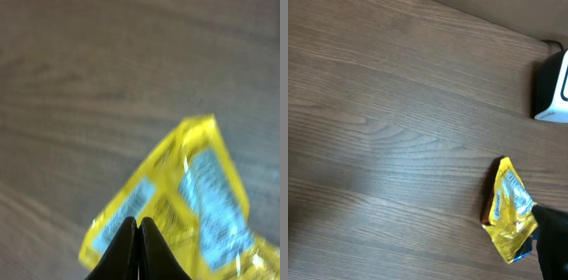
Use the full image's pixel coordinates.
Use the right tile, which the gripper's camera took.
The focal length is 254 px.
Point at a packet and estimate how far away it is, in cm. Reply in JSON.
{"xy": [510, 211], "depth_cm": 43.1}
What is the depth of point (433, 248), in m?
0.427
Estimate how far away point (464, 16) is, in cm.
48.8
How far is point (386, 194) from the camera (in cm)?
42.2
